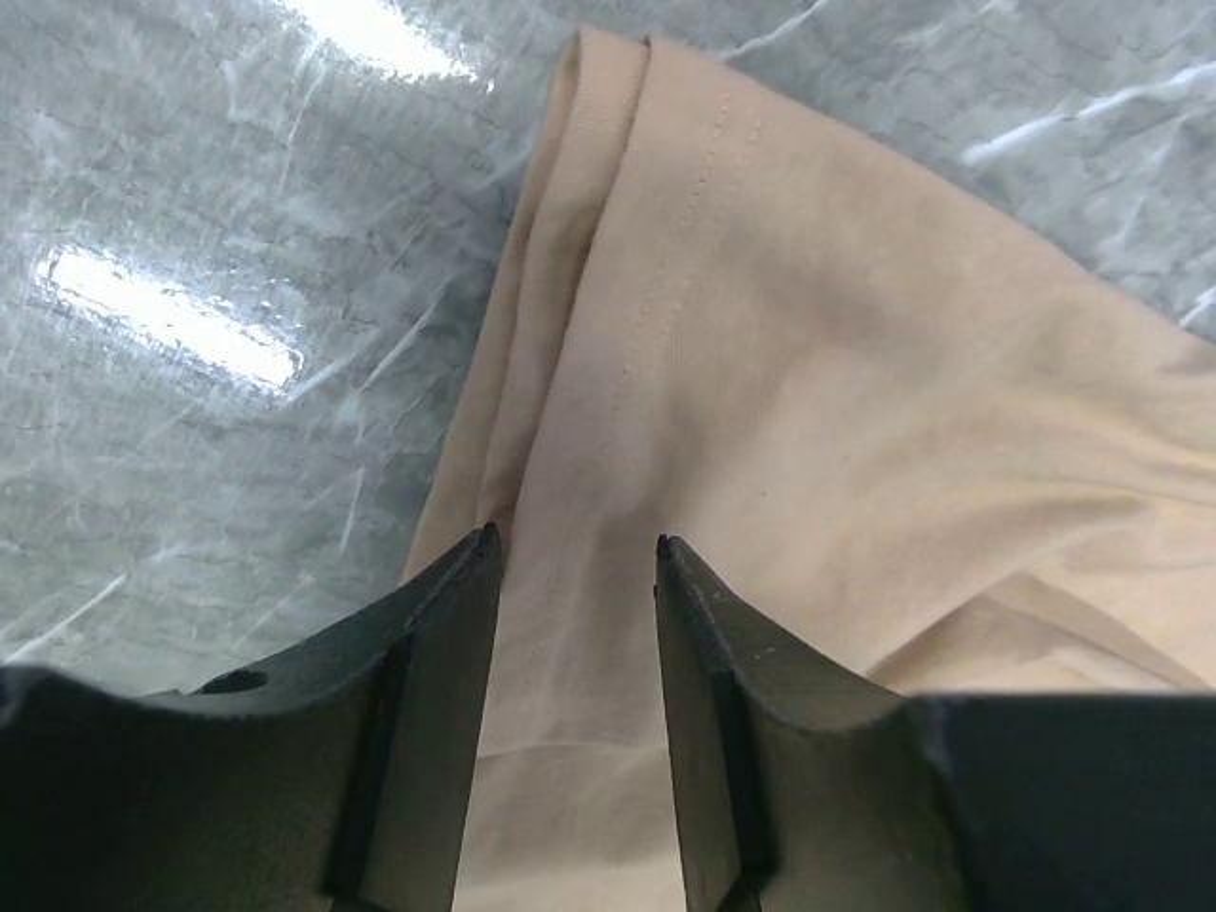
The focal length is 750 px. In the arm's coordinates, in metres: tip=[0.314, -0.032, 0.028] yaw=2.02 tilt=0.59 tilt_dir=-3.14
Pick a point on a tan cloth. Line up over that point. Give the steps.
Tan cloth: pixel (766, 346)
Going straight down, the gripper lands at: (561, 523)
Error right in the picture ≈ 0.045 m
Error up in the picture ≈ 0.037 m
Picture right, in the arm's axes = (cos(yaw), sin(yaw)) = (cos(2.02), sin(2.02)) = (-0.434, 0.901)
Picture up, in the arm's axes = (-sin(yaw), cos(yaw)) = (-0.901, -0.434)
Move = error right × picture right + error up × picture up = 0.045 × (-0.434, 0.901) + 0.037 × (-0.901, -0.434) = (-0.053, 0.024) m
Target = tip + move = (0.314, -0.032) + (-0.053, 0.024) = (0.261, -0.008) m
Length of the move = √((-0.053)² + 0.024²) = 0.058 m
Lined up to begin with (within 0.02 m)? 0.058 ≥ 0.02, so no
